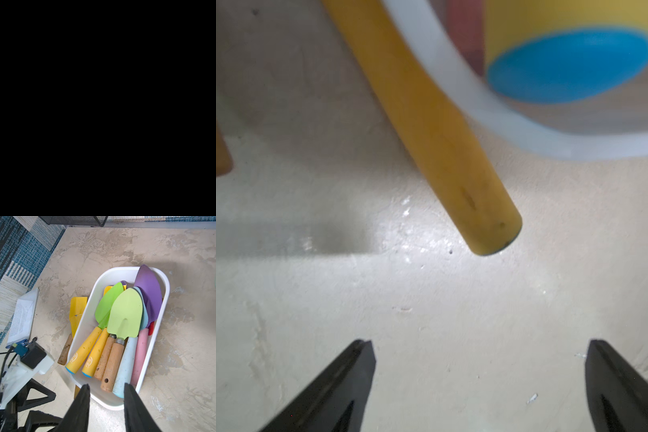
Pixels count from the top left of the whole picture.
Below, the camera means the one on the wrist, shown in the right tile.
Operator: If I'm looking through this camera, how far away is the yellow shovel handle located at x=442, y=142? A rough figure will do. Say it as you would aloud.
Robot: Three inches.
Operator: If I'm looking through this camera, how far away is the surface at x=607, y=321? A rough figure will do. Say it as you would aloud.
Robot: Seven inches.
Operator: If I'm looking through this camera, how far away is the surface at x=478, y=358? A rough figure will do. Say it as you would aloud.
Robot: Seven inches.
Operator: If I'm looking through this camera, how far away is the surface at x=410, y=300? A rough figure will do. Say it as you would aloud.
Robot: Six inches.
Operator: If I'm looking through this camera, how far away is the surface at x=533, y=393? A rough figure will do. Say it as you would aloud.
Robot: Eight inches.
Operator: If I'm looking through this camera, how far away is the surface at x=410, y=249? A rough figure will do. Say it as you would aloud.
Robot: Five inches.
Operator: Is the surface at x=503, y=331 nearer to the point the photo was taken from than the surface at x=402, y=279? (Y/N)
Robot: N.
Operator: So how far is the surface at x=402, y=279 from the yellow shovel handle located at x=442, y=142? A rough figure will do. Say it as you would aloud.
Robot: Three inches.
